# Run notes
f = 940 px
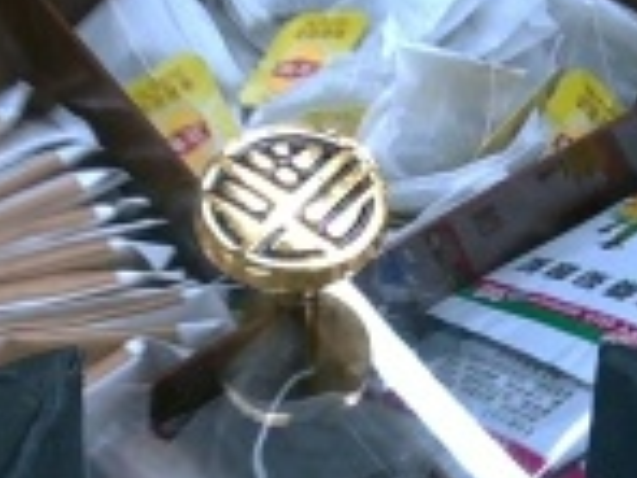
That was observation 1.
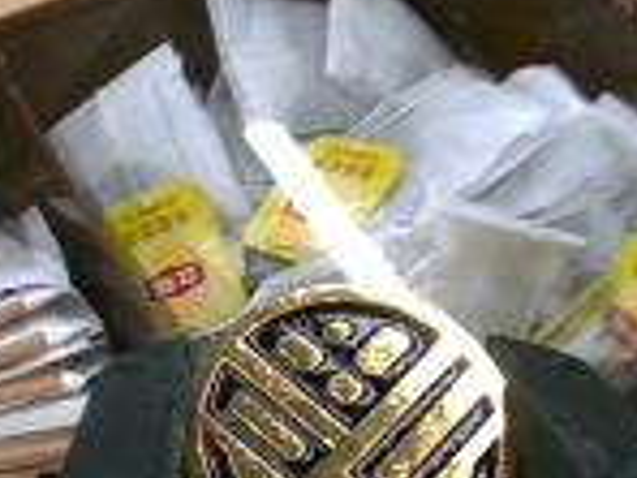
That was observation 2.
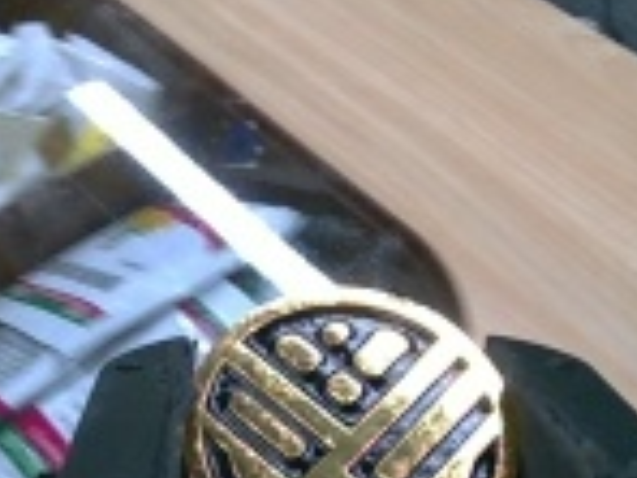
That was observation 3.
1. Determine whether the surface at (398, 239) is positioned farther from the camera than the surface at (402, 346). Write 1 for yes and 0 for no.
1
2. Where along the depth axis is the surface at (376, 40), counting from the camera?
41.5 cm
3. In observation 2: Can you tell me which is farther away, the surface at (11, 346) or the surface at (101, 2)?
the surface at (101, 2)
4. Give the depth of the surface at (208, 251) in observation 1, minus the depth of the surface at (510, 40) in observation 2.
-8.5 cm
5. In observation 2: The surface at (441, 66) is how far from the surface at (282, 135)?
5.1 cm
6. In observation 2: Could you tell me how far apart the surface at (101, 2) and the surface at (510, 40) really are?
10.1 cm
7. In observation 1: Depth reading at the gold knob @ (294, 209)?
15.8 cm
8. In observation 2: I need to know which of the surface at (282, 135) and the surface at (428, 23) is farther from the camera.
the surface at (428, 23)
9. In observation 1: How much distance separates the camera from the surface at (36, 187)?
21.8 cm
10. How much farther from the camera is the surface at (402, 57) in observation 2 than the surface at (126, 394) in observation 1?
6.5 cm
